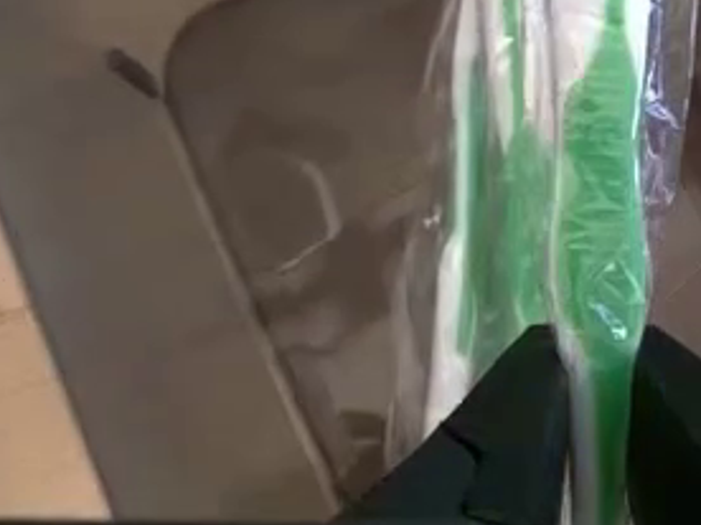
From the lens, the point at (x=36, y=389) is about 206 mm away.
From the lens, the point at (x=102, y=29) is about 216 mm away.
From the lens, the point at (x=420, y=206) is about 197 mm away.
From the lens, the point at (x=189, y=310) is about 203 mm away.
